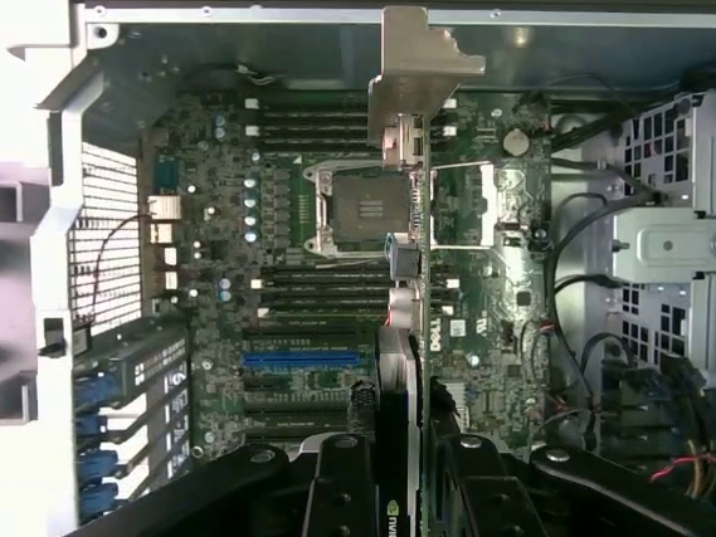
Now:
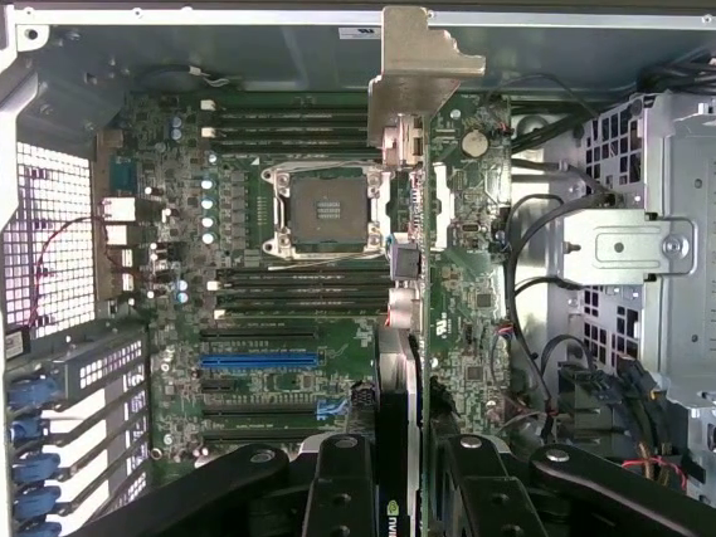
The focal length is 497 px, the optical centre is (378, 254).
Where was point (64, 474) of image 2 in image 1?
[121, 471]
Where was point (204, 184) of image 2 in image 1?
[247, 182]
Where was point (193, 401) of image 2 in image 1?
[234, 400]
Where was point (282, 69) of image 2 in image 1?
[329, 68]
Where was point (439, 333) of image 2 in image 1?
[479, 331]
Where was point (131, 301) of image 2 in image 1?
[174, 299]
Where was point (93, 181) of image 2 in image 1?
[139, 179]
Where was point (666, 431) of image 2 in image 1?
[715, 429]
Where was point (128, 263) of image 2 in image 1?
[172, 261]
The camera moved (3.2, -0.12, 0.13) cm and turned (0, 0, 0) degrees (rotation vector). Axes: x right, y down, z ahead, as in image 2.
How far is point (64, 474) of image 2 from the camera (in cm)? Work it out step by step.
Same point in image 1: (121, 471)
Lens distortion: small
Corrected for the turn = (121, 471) rotated by (0, 0, 0) degrees = (121, 471)
Parallax in x = 121 − 64 = 57 px
Pixels from centre = 121 − 378 = -257 px
Depth = (focal length × move right − pixels from centre × move ahead) ÷ parallax = (497 × 3.2 − (-257) × 0.13) ÷ 57 = (1590.4 − (-33.41)) ÷ 57 = 1623.81 ÷ 57 = 28.5 cm
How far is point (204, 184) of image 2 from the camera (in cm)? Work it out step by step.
Same point in image 1: (247, 182)
Lens distortion: small
Corrected for the turn = (247, 182) rotated by (0, 0, 0) degrees = (247, 182)
Parallax in x = 247 − 204 = 43 px
Pixels from centre = 247 − 378 = -131 px
Depth = (focal length × move right − pixels from centre × move ahead) ÷ parallax = (497 × 3.2 − (-131) × 0.13) ÷ 43 = (1590.4 − (-17.03)) ÷ 43 = 1607.43 ÷ 43 = 37.4 cm
